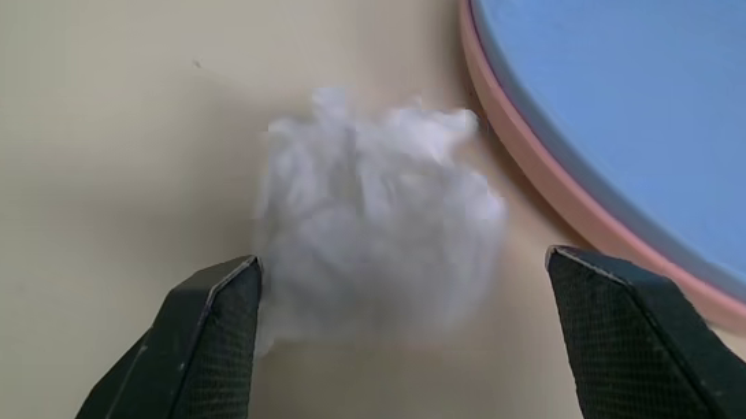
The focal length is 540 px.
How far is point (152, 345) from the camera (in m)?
0.067
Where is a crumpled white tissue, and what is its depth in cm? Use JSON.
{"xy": [375, 234], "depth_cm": 10.0}
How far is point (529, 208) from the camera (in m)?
0.150
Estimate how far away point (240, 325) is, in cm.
8.3
